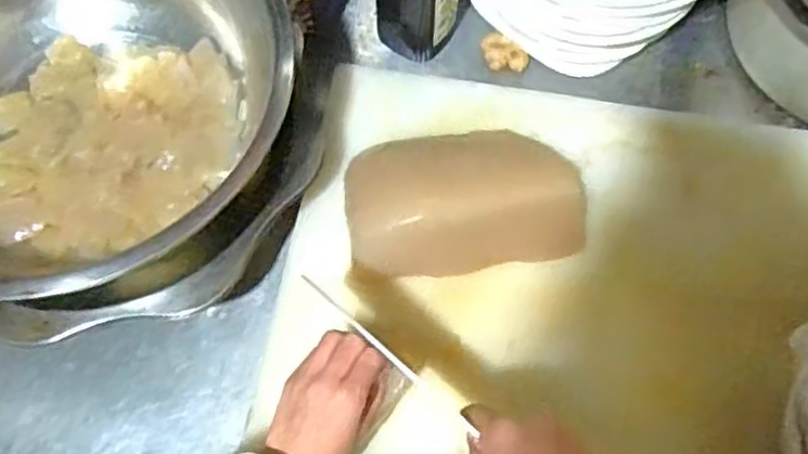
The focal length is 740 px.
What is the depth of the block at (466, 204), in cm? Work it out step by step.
Opposite edges: (346, 217), (585, 189)
Physical span: about 21.4 cm
Span in pixels = sqrt((585 - 346)^2 + (217 - 189)^2) = 241 px
Depth = focal length * physical span / span in pixels = 740 * 21.4 / 241 = 65.7 cm
